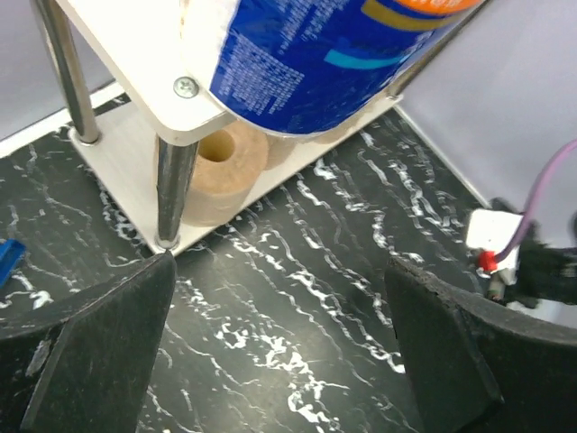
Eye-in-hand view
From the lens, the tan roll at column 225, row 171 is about 0.35 m away.
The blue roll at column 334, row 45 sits 0.12 m from the camera.
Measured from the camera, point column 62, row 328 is 0.08 m away.
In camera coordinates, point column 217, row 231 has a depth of 0.51 m.
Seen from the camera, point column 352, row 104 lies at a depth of 0.16 m.
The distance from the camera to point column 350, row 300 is 0.55 m.
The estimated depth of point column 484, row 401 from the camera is 0.07 m.
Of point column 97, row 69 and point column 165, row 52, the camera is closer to point column 165, row 52.
